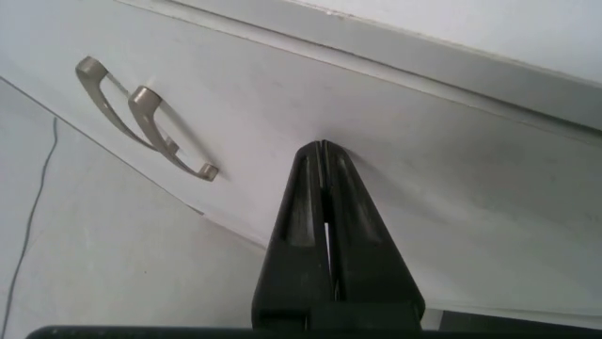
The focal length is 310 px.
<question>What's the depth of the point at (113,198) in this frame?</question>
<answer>112.4 cm</answer>
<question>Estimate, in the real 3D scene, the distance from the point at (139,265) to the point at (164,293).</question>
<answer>13.5 cm</answer>
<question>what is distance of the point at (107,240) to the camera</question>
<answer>105.0 cm</answer>
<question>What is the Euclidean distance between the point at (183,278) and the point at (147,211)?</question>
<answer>28.8 cm</answer>
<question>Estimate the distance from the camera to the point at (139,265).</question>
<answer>100.0 cm</answer>
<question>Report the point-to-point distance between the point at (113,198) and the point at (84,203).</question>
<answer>11.3 cm</answer>
